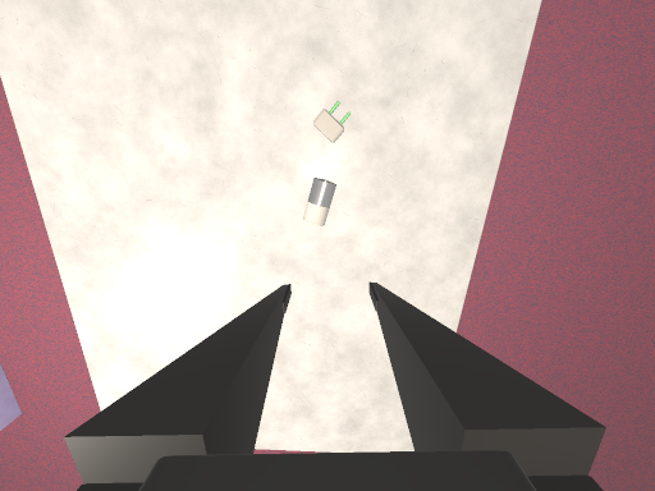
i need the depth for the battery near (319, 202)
Estimated at 341 millimetres.
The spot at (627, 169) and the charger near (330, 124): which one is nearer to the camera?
It looks like the charger near (330, 124) is nearer.
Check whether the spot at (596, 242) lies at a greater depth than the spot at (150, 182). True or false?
True.
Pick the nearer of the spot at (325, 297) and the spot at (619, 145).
The spot at (325, 297), it seems.
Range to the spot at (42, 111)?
I'd say 337 millimetres.
